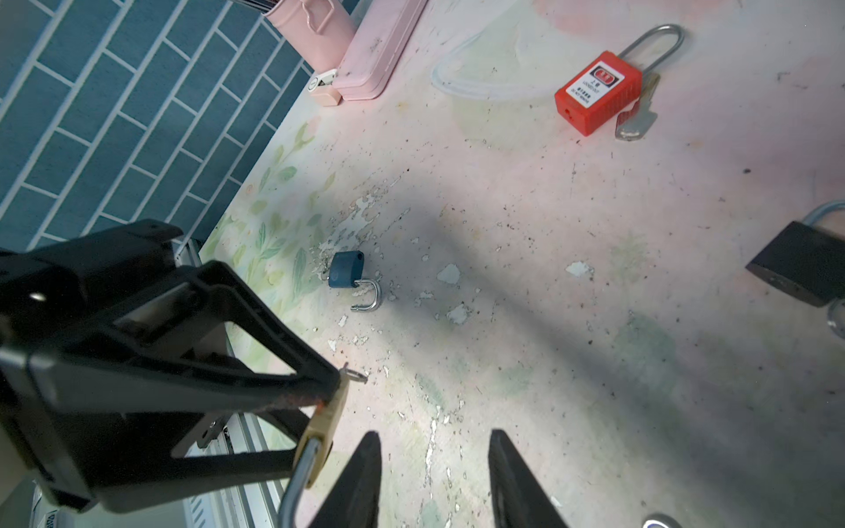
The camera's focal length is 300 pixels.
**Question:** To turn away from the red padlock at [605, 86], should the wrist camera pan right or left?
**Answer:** left

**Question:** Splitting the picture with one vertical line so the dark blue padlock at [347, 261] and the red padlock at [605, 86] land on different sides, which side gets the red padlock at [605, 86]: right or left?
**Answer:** right

